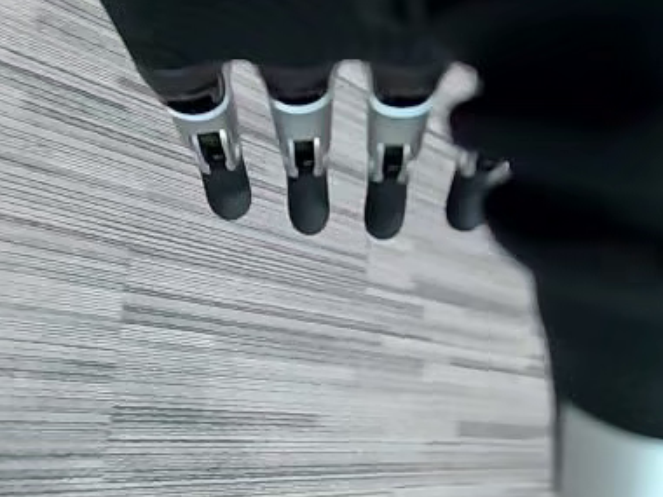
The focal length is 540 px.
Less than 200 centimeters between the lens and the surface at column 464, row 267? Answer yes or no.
yes
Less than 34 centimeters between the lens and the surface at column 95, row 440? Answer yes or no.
no
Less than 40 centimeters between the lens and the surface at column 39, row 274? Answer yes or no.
no
